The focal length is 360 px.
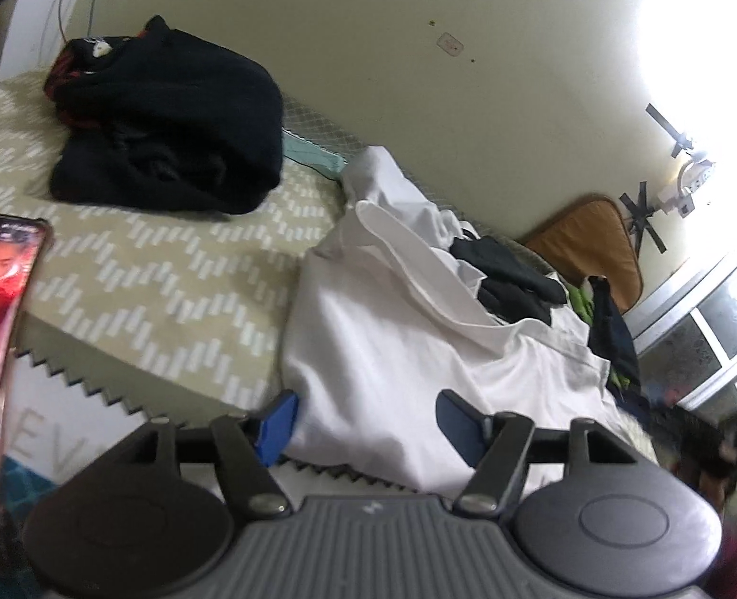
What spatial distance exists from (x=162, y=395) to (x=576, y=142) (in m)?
0.610

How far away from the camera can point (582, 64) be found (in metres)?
0.373

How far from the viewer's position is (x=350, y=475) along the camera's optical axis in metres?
0.146

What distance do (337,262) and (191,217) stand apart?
0.096 metres

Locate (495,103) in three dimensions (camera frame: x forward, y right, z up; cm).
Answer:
(43.4, 17.9, 28.1)

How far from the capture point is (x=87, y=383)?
0.106 meters

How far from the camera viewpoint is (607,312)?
499mm

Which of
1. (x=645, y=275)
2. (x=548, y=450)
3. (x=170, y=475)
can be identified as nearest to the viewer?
(x=170, y=475)

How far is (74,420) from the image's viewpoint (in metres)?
0.095

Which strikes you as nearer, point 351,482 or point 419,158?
point 351,482

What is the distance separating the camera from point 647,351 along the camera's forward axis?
0.691m

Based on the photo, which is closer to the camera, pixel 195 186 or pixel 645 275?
pixel 195 186

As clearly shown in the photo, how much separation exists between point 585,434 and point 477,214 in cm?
52.7

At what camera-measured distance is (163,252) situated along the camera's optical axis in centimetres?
16.8

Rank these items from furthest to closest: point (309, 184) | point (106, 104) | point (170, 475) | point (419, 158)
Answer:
point (419, 158)
point (309, 184)
point (106, 104)
point (170, 475)

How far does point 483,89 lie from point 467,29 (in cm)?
9.3

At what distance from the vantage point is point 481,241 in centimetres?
37.5

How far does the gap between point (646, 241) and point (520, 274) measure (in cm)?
48.3

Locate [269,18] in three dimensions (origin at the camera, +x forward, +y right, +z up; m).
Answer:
(0.347, -0.129, 0.368)

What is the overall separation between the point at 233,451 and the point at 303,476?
0.069 m

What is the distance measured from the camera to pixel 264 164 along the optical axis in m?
0.201

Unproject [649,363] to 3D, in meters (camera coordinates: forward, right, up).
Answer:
(0.679, 0.701, -0.148)

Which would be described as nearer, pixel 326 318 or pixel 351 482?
pixel 351 482
